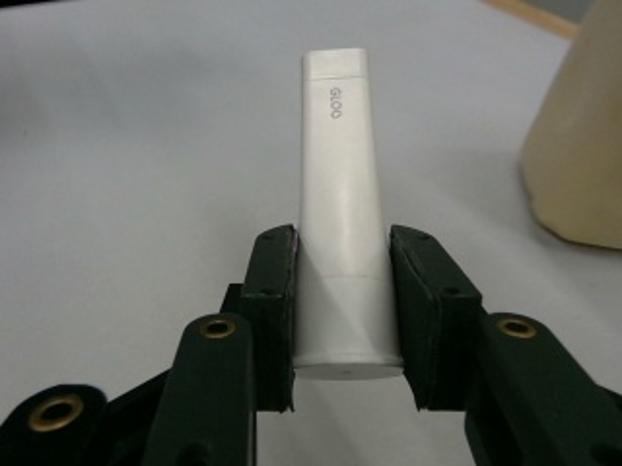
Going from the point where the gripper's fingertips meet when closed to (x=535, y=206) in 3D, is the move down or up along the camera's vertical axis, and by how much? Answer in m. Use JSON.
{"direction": "up", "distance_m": 0.020}

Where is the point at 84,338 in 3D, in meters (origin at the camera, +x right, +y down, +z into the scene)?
(-0.093, 0.043, 0.171)

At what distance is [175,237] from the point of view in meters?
0.210

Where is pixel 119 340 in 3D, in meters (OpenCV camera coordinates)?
(-0.078, 0.044, 0.171)

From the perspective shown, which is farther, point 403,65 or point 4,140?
point 403,65

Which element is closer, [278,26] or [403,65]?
[403,65]

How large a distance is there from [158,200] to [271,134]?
0.278 feet

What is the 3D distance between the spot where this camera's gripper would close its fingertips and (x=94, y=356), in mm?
116

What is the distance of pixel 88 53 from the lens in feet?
1.120

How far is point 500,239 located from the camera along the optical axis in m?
0.215

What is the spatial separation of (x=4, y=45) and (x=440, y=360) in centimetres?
43.0

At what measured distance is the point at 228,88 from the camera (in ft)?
1.013

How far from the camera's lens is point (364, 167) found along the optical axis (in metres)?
0.091

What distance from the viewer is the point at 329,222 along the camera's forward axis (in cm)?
8.6

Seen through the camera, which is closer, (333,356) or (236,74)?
(333,356)

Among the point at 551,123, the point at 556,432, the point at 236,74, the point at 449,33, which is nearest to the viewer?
the point at 556,432

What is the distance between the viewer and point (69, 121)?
0.275 meters

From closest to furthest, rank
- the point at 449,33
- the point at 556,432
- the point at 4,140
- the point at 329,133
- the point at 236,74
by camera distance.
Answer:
the point at 556,432, the point at 329,133, the point at 4,140, the point at 236,74, the point at 449,33

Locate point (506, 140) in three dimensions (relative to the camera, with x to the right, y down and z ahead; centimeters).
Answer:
(12.6, -6.0, 27.3)

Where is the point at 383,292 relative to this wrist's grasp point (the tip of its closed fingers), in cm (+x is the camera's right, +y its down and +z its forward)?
(0.6, 0.5, -3.4)

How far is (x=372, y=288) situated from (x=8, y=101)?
12.68 inches

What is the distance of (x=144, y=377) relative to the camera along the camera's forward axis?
0.161m

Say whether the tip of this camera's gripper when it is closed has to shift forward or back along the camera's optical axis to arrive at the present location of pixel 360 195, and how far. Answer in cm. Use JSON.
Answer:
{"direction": "back", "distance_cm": 2.5}

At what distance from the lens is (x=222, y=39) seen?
0.364m

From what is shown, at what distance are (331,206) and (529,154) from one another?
0.186m

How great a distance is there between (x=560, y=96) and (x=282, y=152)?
0.487 ft

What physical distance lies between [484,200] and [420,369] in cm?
18.9
